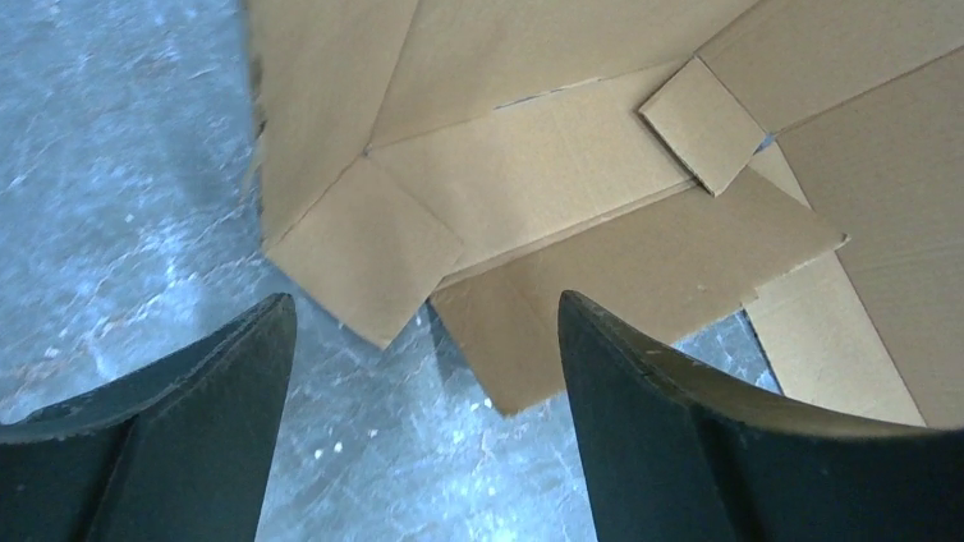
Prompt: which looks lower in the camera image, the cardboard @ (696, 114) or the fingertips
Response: the fingertips

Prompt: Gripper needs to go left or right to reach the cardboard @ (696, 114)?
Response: right

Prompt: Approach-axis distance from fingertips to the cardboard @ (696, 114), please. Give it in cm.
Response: roughly 13.2 cm

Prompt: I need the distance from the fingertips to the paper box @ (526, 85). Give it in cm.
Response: roughly 12.0 cm

